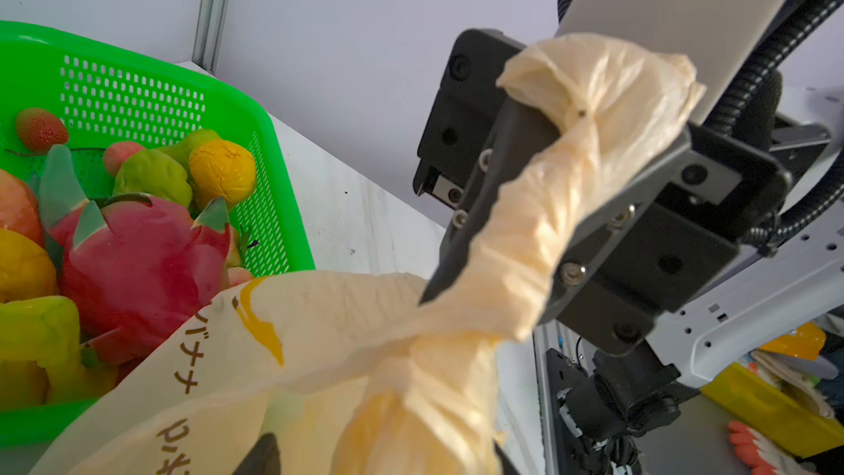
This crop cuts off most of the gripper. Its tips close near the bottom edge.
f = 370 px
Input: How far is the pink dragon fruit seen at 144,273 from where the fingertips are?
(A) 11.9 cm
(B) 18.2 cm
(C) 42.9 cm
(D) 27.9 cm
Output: B
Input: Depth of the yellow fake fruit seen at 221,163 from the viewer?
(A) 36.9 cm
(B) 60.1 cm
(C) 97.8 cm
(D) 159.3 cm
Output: A
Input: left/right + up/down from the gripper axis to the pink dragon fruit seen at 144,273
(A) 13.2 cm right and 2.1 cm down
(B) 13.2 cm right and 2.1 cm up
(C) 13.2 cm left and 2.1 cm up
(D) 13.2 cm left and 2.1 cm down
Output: D
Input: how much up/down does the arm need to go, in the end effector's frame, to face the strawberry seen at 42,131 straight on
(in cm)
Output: 1.8 cm up
